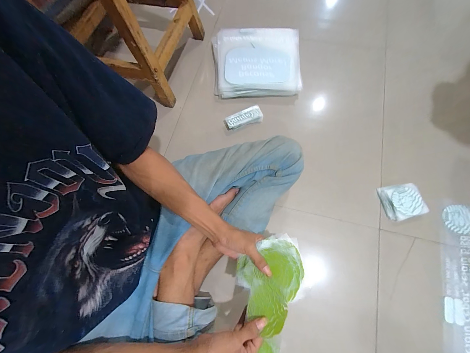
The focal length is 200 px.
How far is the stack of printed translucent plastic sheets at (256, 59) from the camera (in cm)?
64.5
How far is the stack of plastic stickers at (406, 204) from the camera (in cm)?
49.4
